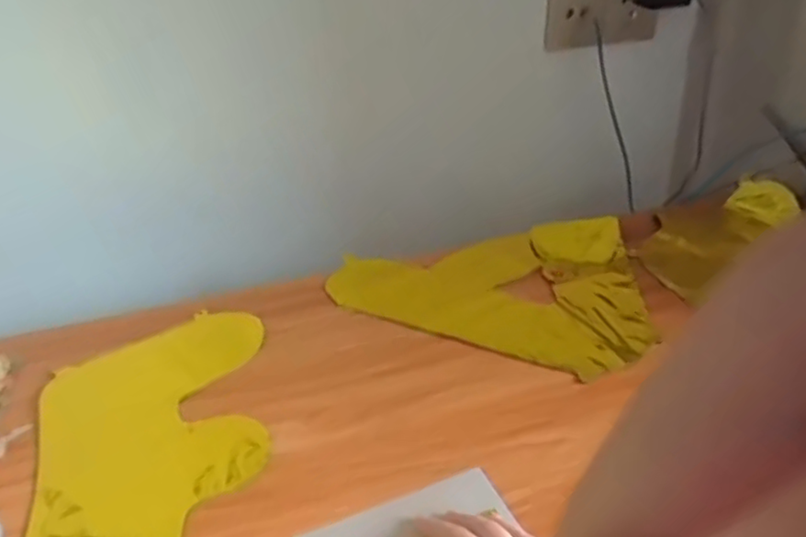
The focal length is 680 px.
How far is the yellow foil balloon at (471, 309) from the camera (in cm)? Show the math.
Opposite edges: (329, 296), (626, 248)
Real span ~ 35.4 cm
Span in the image = sqrt((626 - 329)**2 + (296 - 248)**2) = 301 px
Distance from the camera = focal length * real span / span in the image = 680 * 35.4 / 301 = 80.0 cm
